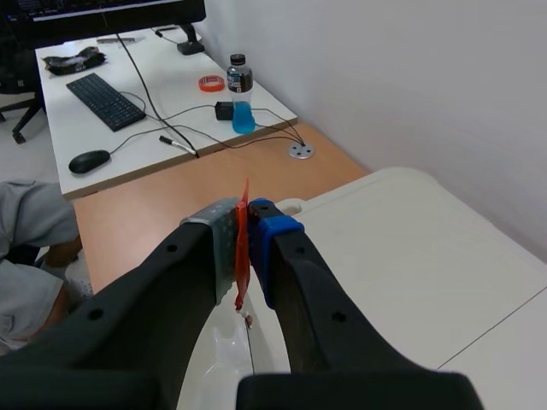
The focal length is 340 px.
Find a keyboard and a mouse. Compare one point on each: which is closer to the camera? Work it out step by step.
Keyboard: pixel (107, 100), depth ≈ 112.7 cm
Mouse: pixel (90, 161), depth ≈ 89.1 cm
Compare the depths: 89.1 < 112.7
Answer: mouse
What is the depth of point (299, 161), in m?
0.92
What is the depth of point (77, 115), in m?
1.09
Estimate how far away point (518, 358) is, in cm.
34.9
